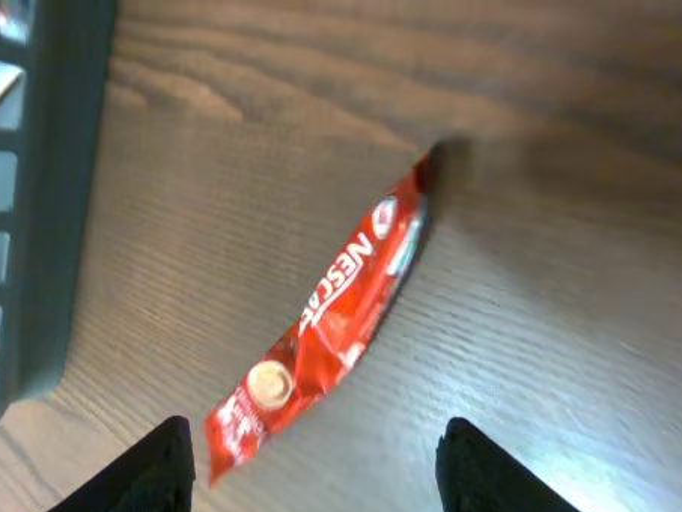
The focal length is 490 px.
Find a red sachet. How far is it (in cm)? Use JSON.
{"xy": [309, 360], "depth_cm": 17.8}
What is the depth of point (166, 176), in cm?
22.9
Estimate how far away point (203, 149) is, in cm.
21.5
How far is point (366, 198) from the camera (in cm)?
17.6
